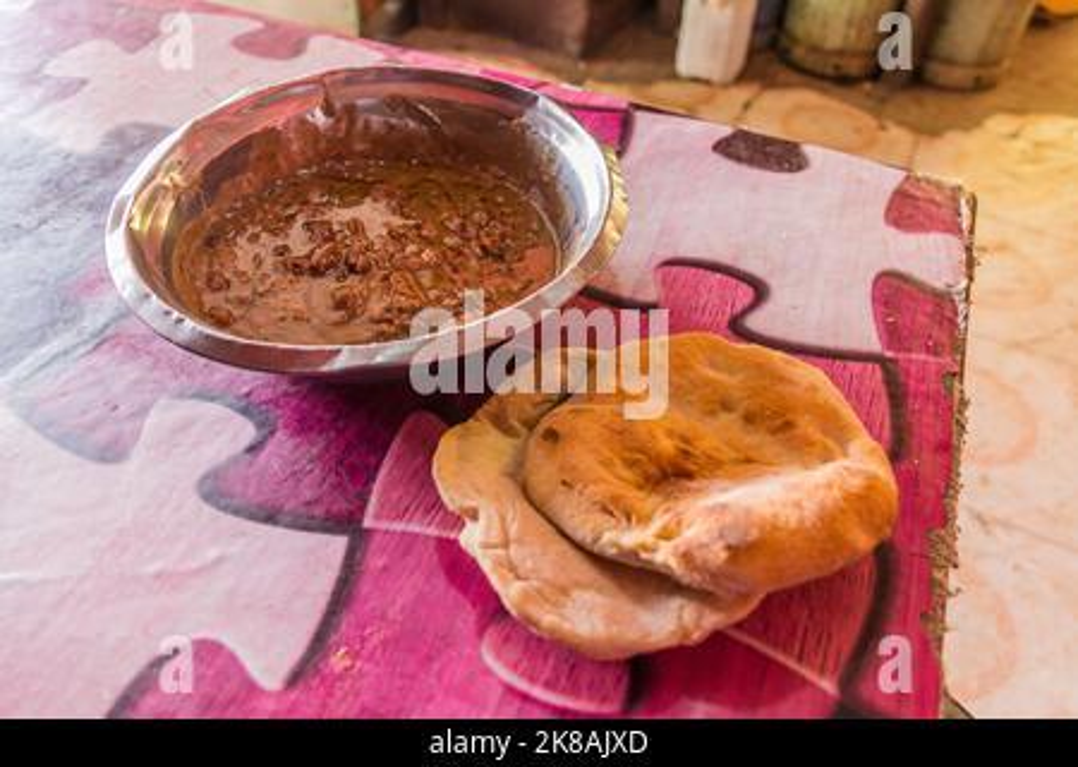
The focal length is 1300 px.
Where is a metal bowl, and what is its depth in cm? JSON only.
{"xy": [360, 130], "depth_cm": 63.9}
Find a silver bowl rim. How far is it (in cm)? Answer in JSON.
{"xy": [350, 353], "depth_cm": 48.2}
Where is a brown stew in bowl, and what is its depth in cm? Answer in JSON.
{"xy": [360, 252], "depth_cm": 57.7}
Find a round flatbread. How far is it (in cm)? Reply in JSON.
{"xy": [717, 473], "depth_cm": 48.8}
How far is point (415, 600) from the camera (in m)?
0.48
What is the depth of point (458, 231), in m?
0.60
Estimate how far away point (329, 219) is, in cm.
60.1
